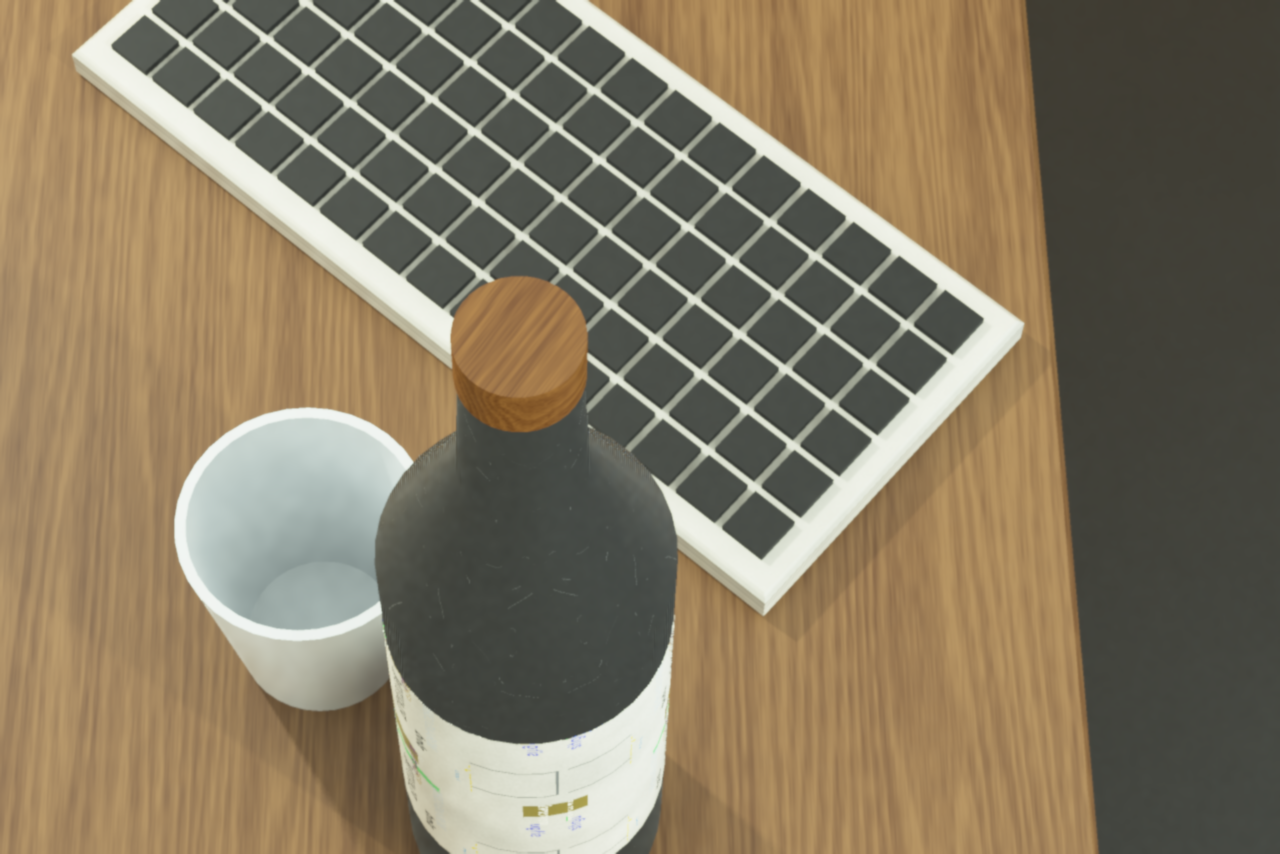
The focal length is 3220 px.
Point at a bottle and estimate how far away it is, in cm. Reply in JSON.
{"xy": [528, 601], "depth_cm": 76.9}
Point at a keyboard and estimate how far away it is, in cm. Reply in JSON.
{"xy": [601, 198], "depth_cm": 104.6}
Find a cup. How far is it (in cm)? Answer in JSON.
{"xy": [294, 550], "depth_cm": 99.3}
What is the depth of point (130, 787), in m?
0.972
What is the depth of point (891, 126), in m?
1.080
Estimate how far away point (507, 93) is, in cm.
106.6
